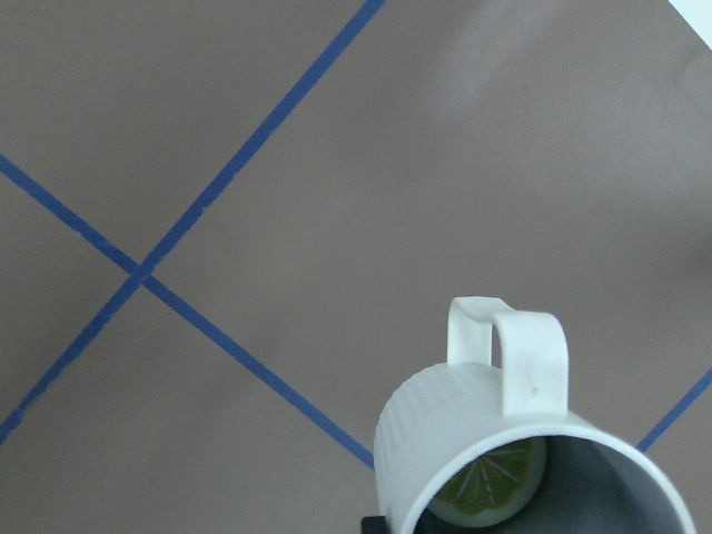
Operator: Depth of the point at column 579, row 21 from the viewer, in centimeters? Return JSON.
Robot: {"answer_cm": 36.9}
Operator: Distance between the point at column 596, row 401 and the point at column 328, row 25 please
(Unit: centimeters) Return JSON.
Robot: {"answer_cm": 35.5}
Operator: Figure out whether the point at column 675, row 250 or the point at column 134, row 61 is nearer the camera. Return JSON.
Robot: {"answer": "point at column 134, row 61"}
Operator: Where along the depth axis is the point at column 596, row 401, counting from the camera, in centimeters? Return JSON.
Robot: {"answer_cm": 42.0}
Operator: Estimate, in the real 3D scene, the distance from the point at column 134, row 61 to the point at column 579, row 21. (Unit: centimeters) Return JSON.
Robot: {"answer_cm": 31.3}
